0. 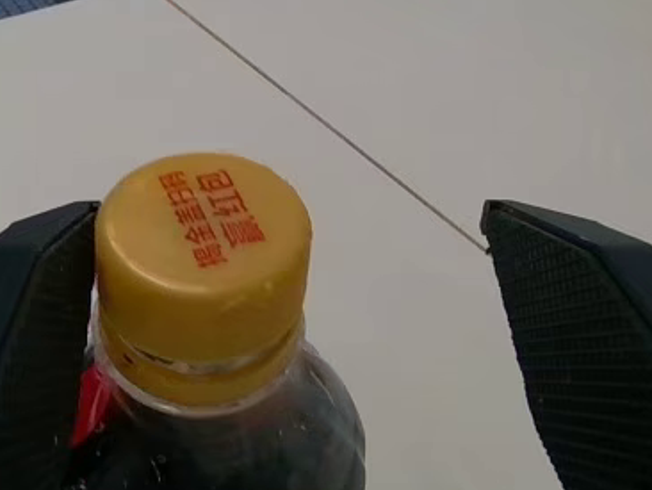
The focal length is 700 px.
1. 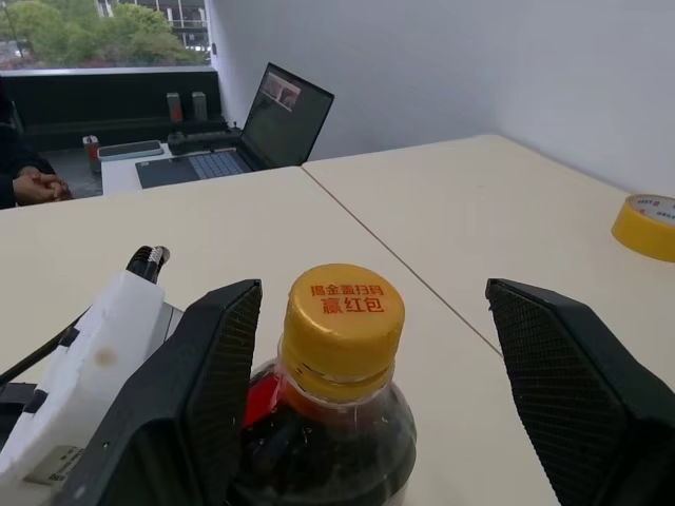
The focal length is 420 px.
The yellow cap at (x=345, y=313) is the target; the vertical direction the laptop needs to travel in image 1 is down.
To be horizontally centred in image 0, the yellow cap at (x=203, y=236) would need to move right.
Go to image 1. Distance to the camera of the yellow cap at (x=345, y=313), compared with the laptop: closer.
